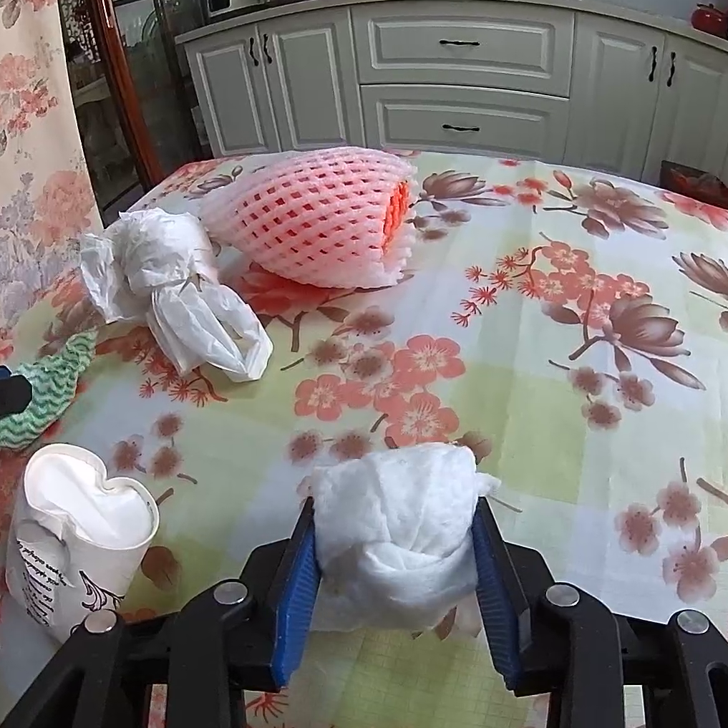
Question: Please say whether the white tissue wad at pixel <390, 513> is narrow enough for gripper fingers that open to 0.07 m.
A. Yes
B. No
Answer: A. Yes

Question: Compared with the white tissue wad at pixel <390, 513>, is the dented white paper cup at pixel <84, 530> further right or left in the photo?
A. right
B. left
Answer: B. left

